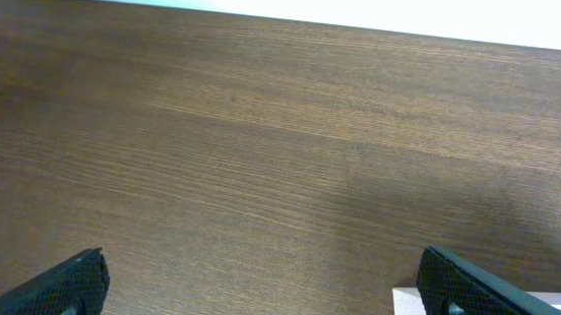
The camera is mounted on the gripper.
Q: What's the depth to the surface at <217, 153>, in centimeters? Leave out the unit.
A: 37.2
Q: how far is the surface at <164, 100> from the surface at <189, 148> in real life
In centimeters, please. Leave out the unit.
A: 7.4
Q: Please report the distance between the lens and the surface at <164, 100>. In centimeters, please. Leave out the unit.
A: 39.7
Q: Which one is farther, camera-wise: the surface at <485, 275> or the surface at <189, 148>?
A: surface at <189, 148>
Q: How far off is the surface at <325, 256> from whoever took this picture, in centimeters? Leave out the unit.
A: 33.4
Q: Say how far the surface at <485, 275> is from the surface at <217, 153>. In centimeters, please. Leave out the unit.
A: 32.0
